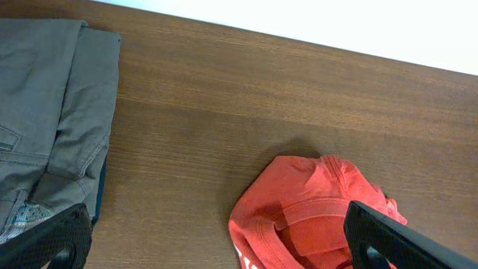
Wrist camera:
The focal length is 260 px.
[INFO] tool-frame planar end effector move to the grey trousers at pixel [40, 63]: 8.0 inches left and 0.1 inches up
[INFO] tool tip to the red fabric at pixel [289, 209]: 10.6 inches
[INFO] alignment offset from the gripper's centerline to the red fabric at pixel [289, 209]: 3.5 inches right and 6.9 inches down
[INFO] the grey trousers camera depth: 11.6 inches
